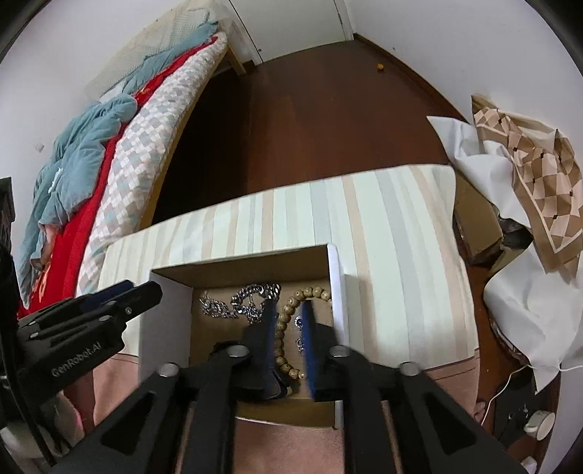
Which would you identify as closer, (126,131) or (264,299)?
(264,299)

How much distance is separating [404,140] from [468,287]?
2.715 feet

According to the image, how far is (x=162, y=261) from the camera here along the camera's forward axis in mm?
286

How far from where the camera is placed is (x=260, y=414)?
0.122m

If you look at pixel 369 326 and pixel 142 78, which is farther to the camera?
pixel 142 78

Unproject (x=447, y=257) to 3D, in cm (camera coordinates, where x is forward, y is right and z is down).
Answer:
(18.1, 15.0, 1.8)

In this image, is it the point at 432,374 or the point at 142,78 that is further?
the point at 142,78

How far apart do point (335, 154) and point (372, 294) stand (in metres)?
0.788

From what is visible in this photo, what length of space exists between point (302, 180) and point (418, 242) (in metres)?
0.702

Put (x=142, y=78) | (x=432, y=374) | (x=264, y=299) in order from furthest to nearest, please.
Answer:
(x=142, y=78), (x=264, y=299), (x=432, y=374)

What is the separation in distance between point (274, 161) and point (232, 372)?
966mm

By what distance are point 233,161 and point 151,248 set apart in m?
0.828

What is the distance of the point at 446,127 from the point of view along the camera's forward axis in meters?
0.531

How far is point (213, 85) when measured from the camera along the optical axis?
67.94 inches

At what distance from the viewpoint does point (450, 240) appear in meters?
0.191

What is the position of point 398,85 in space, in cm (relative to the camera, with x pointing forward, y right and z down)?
(96.9, 60.1, -85.2)

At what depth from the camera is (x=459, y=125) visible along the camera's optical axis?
48.4 cm

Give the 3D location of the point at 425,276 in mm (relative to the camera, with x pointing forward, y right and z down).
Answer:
(182, 123, 35)

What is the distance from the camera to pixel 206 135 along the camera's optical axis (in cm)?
125.6

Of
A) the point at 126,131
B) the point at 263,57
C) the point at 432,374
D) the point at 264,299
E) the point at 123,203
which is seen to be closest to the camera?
the point at 432,374

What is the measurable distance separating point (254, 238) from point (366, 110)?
100.2 centimetres

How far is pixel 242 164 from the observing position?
1.015 meters

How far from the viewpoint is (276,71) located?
1.445m
